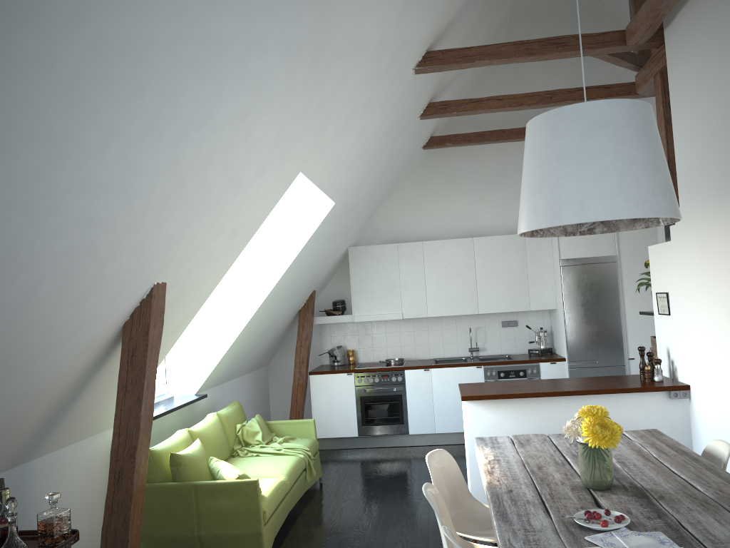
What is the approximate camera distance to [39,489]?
3494 mm

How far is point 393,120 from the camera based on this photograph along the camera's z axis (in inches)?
218

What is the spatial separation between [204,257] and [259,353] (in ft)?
11.8

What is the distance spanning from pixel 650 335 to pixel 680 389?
7.90 ft

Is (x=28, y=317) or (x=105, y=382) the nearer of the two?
(x=28, y=317)

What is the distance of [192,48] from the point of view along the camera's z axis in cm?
227

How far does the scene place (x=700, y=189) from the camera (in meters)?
4.25

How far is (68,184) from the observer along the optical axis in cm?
215

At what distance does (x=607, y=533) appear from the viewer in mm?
2306

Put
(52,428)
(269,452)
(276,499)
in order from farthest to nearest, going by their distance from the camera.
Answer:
(269,452) > (276,499) > (52,428)

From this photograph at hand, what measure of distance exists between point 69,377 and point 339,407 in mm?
4432

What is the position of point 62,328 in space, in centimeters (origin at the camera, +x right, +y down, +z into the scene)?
(-133, 24, 278)

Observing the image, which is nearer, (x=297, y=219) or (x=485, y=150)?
(x=297, y=219)

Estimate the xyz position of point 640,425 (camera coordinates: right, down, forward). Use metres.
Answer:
(2.07, 1.14, 4.75)

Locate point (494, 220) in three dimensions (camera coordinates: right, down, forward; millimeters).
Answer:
(1622, -675, 7925)

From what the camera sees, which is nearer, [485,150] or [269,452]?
[269,452]

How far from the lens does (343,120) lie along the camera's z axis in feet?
14.1

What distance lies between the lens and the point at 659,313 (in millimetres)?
5205

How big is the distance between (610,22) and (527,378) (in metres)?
4.08

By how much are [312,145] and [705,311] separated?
288 centimetres

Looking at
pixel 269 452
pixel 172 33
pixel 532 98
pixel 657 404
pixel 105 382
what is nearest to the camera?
pixel 172 33

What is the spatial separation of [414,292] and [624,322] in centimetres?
237

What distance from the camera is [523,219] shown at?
281cm
